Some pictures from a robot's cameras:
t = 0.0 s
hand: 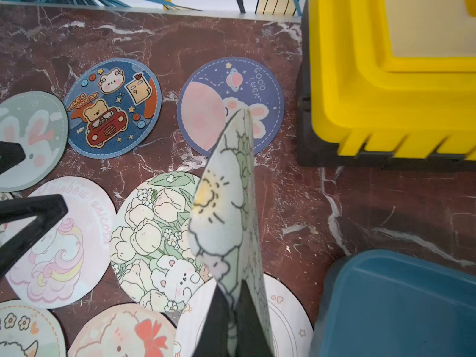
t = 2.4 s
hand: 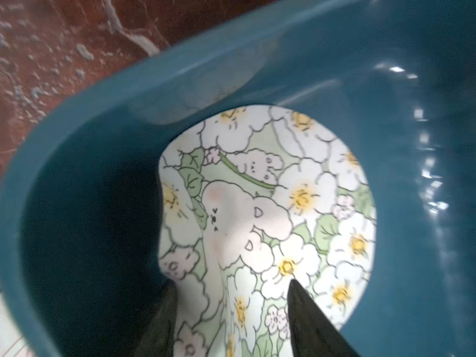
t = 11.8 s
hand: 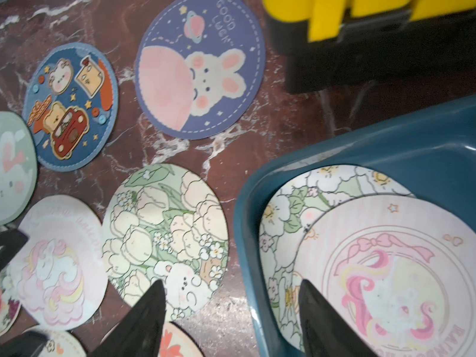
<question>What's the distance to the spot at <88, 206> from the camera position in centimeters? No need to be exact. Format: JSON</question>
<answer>{"answer_cm": 28}</answer>
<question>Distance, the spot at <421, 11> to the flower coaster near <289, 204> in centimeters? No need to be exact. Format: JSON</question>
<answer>{"answer_cm": 16}</answer>
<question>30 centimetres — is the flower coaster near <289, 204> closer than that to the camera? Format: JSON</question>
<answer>{"answer": true}</answer>
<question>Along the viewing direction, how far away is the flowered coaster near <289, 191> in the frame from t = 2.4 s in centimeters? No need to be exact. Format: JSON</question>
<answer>{"answer_cm": 14}</answer>
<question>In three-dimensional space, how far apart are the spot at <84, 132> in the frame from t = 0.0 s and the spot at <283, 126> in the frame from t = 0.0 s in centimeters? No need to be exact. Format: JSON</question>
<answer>{"answer_cm": 34}</answer>
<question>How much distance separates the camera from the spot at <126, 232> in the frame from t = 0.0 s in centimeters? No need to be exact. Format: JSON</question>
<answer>{"answer_cm": 29}</answer>
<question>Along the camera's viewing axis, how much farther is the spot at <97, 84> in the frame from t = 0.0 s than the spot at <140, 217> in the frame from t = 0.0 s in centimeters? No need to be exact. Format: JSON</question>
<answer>{"answer_cm": 5}</answer>
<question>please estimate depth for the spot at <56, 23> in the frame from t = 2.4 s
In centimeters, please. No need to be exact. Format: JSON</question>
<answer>{"answer_cm": 11}</answer>
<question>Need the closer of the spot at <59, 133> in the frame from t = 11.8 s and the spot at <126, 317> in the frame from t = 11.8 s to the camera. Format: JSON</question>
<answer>{"answer": "spot at <126, 317> in the frame from t = 11.8 s"}</answer>
